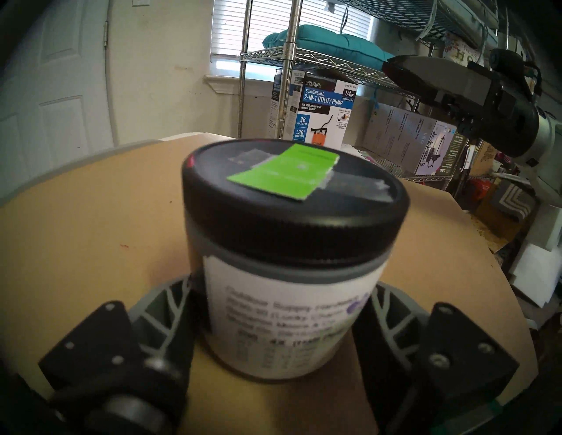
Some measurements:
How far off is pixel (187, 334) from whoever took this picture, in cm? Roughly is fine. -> Maybe 8 centimetres.
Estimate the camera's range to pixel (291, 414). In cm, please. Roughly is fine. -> Close to 7 centimetres.
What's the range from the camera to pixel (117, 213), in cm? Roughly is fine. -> Depth: 16 centimetres.
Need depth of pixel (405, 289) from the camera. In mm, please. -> Pixel (405, 289) sits about 135 millimetres away.
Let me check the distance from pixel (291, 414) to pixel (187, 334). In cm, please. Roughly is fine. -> Estimated: 5 centimetres.
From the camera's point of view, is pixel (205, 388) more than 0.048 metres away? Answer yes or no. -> yes
